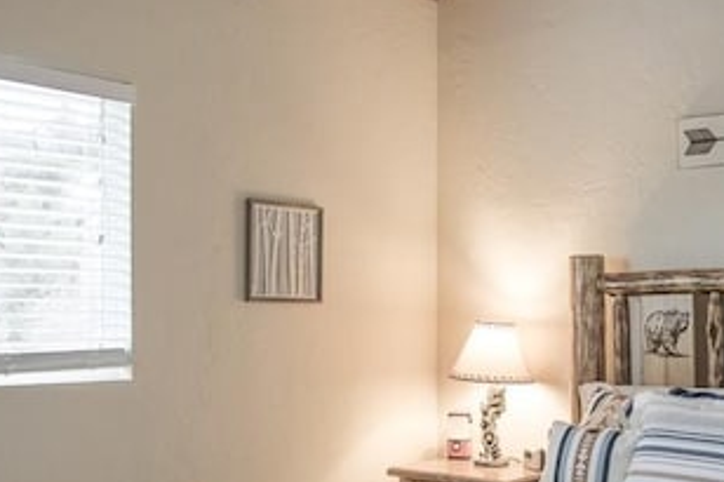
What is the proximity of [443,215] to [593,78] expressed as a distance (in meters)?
0.89

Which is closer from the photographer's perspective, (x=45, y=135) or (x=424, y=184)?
(x=45, y=135)

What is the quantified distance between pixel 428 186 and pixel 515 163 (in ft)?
1.41

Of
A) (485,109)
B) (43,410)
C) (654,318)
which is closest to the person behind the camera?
(43,410)

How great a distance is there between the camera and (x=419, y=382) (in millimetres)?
4501

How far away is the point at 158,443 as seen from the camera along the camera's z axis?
3497mm

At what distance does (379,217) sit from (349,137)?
0.35m

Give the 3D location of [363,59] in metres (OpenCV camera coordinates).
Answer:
(0.01, -0.72, 4.32)

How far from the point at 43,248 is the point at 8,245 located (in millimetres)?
110

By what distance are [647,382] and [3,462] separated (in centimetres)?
220

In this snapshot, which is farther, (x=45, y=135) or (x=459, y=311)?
(x=459, y=311)

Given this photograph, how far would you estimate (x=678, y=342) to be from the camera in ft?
12.1

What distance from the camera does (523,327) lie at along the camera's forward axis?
429cm

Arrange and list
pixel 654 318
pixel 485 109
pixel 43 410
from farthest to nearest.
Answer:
pixel 485 109 → pixel 654 318 → pixel 43 410

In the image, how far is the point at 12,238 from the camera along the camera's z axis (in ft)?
10.5

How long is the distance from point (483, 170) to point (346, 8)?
86 cm

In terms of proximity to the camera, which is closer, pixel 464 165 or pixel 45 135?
pixel 45 135

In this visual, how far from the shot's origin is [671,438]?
10.1 ft

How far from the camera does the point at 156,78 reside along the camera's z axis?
141 inches

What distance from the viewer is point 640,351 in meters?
3.85

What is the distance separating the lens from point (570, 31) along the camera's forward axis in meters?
4.21

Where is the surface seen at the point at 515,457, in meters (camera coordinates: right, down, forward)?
(0.64, 0.90, 4.27)

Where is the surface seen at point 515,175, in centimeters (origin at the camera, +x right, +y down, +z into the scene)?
(64, -27, 435)
